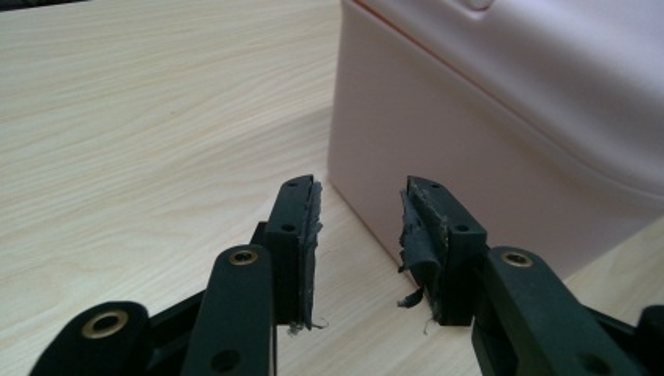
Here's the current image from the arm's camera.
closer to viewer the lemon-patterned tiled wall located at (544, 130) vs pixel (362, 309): Not visible
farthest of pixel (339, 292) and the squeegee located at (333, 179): Not in frame
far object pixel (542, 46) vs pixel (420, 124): pixel (420, 124)
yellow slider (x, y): Yellow slider not found
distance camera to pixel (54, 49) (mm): 322
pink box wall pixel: (501, 133)
